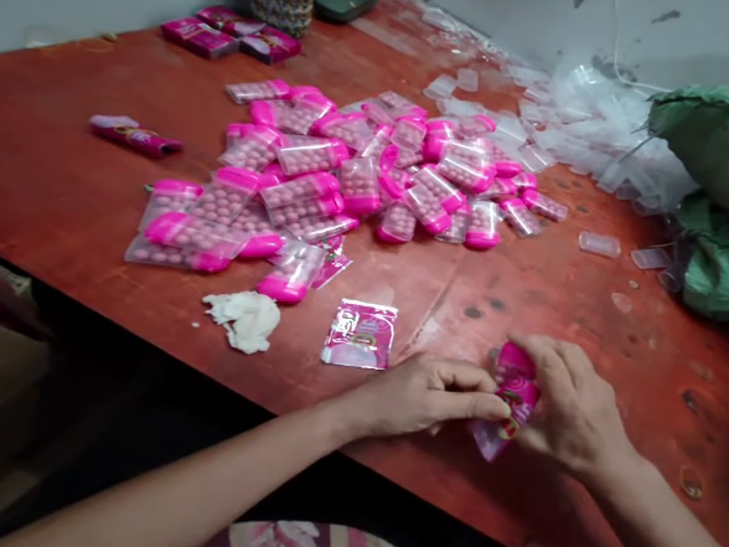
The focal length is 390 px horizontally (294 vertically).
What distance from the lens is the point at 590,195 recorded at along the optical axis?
535 mm

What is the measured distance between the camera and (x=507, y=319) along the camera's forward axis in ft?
1.302

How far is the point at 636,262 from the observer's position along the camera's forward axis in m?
0.476

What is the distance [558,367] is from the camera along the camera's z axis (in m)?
0.261

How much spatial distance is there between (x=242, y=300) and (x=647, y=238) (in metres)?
0.551

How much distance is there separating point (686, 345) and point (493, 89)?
1.989 ft

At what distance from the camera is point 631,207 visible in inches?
21.36

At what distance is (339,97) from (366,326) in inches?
16.22

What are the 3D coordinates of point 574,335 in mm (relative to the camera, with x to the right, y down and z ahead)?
(230, 92, 402)

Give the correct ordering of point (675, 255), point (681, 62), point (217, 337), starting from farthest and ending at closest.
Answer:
point (681, 62) → point (675, 255) → point (217, 337)

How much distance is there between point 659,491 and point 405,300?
0.260 meters

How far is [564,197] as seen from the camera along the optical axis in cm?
51.4

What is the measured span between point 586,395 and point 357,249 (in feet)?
0.848

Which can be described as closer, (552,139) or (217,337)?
(217,337)

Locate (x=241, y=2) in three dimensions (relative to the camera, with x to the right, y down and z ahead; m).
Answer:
(-0.171, -0.499, 0.520)

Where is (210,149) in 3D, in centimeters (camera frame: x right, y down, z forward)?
(-15.9, -17.5, 42.8)

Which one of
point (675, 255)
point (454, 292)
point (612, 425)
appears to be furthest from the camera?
point (675, 255)

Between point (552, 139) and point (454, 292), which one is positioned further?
point (552, 139)

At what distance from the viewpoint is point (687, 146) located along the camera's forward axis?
1.479 ft

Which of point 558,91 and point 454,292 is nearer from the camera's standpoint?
point 454,292

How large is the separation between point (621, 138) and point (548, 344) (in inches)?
23.25

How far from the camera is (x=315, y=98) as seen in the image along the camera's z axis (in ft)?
1.445

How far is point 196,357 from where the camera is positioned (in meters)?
0.332
